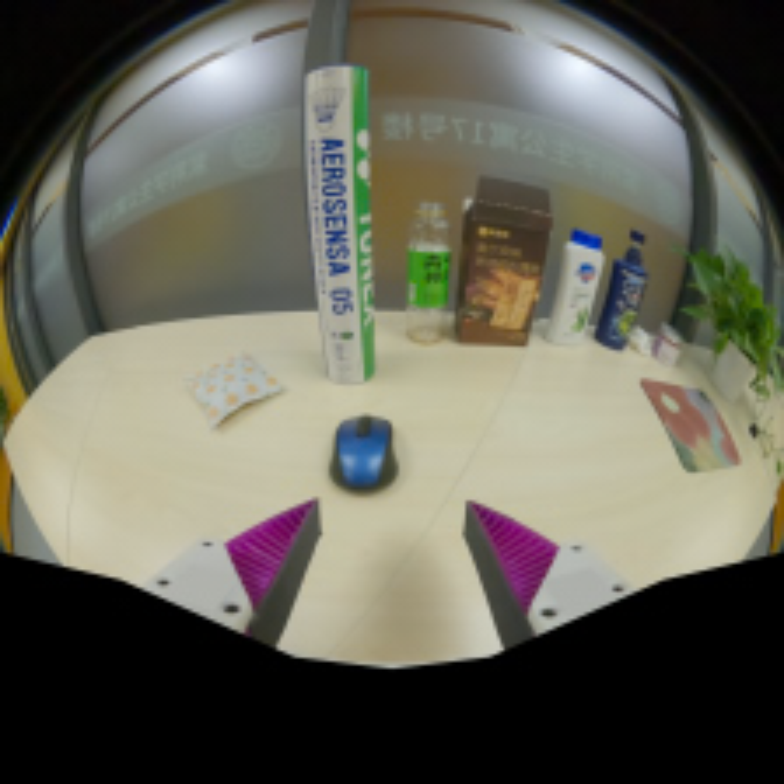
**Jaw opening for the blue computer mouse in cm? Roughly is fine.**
5 cm

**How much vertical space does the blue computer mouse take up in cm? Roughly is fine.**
4 cm

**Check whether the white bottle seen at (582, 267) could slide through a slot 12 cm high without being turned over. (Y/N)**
N

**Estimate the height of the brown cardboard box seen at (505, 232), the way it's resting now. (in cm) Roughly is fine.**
24 cm

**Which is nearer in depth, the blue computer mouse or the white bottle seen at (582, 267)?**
the blue computer mouse

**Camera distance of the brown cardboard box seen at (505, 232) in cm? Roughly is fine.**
35 cm

